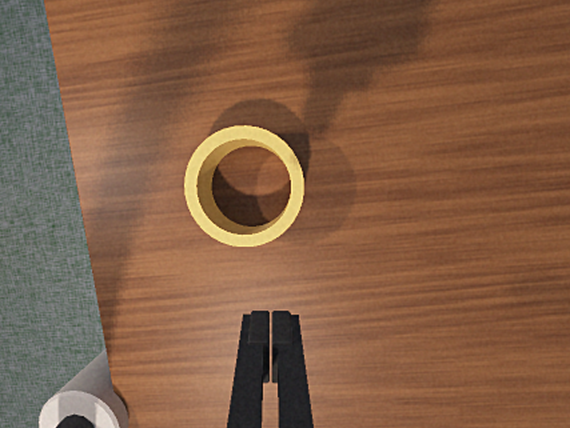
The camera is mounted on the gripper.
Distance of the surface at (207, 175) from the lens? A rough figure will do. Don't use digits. twenty-seven centimetres
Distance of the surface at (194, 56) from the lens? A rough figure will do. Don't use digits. twenty-eight centimetres
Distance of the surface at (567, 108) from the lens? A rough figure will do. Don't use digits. twenty-eight centimetres
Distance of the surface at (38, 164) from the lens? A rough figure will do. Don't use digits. one hundred twenty-four centimetres
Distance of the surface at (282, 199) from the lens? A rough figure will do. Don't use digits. thirty centimetres
